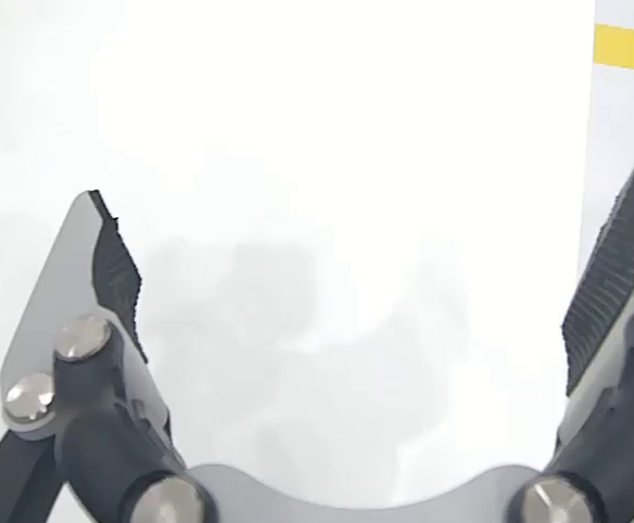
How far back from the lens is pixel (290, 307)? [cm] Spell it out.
Twenty-three centimetres.
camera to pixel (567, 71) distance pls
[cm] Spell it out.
Twenty-five centimetres.
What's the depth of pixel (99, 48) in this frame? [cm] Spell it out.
Twenty-five centimetres.
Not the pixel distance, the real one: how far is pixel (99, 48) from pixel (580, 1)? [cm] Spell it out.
Twenty-six centimetres.
